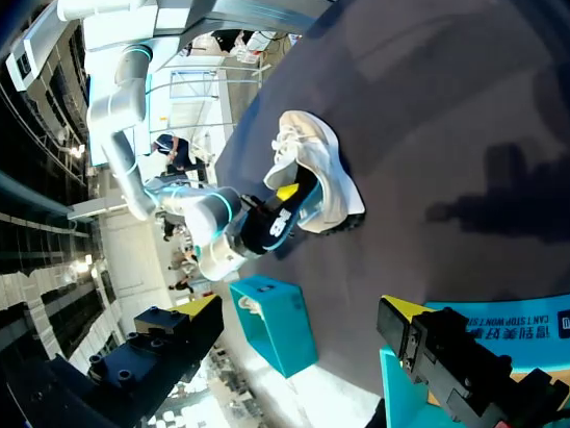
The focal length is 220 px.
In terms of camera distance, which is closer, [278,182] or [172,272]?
[278,182]

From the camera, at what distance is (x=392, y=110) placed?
298mm

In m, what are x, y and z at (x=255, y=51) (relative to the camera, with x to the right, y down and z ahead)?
(-0.369, -1.819, 1.968)

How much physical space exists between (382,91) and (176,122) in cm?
448.7

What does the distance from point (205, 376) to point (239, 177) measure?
8.996 metres

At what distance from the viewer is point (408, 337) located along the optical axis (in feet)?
0.250

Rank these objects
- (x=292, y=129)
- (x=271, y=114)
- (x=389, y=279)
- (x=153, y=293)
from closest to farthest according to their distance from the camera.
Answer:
(x=389, y=279) → (x=292, y=129) → (x=271, y=114) → (x=153, y=293)

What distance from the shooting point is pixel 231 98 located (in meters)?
2.877

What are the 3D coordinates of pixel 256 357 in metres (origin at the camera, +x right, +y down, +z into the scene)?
(-0.727, 3.343, 4.332)

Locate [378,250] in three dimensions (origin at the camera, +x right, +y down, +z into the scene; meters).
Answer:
(0.172, 0.068, 0.379)

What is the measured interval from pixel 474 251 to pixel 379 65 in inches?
13.24

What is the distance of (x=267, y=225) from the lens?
0.417m

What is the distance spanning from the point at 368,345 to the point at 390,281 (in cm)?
19.8

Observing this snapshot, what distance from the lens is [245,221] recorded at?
420 millimetres

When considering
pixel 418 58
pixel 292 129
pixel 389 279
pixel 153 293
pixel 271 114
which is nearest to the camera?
pixel 418 58

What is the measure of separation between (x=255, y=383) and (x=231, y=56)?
26.915 ft

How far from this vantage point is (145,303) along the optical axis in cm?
586.3

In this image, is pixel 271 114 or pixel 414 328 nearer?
pixel 414 328

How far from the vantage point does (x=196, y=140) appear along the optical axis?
427.7 cm

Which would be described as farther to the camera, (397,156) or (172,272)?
(172,272)

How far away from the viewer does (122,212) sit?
5.806m

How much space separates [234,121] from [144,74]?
8.458 feet

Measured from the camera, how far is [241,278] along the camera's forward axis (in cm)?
117.6
